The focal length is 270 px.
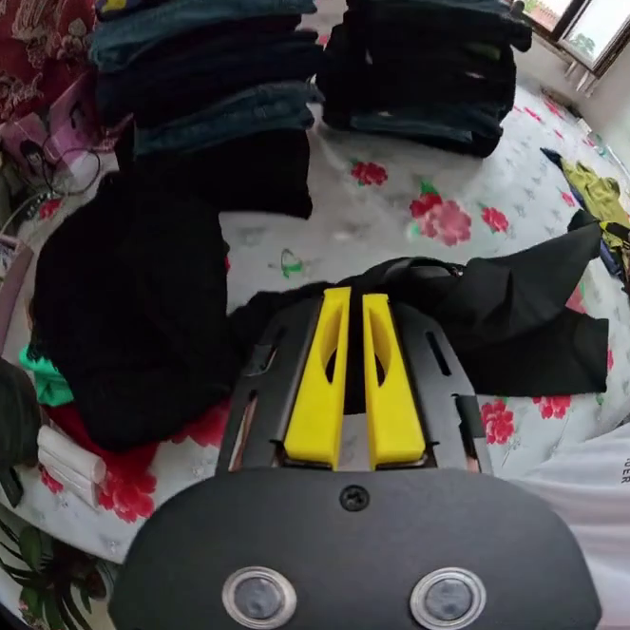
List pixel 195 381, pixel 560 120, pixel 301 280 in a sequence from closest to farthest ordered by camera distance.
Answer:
pixel 195 381 < pixel 301 280 < pixel 560 120

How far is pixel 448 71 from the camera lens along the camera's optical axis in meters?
0.346

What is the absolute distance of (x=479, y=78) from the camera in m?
0.350

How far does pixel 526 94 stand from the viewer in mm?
940

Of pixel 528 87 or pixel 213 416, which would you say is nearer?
pixel 213 416

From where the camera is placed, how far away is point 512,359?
41.1 cm

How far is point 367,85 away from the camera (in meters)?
0.404

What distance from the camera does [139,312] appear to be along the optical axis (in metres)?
0.279

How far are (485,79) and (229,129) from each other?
0.546 metres

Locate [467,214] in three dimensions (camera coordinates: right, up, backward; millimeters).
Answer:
(357, 236, -529)

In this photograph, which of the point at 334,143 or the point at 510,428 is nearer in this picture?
the point at 510,428

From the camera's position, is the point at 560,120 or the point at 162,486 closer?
the point at 162,486

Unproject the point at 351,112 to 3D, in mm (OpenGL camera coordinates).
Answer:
(66, 457, -491)

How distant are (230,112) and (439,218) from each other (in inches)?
18.54

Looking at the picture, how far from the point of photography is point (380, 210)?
505 mm

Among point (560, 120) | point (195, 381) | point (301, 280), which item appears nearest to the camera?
point (195, 381)

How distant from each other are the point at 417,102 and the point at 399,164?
0.529 feet

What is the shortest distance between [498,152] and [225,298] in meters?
0.931

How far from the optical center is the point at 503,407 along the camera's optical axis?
1.284 feet

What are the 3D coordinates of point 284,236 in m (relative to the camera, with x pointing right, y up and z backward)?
(-0.057, 0.140, -0.466)

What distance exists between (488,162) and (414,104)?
36.6 centimetres

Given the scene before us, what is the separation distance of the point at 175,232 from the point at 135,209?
0.241ft

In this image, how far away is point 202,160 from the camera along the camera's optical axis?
39.4 cm
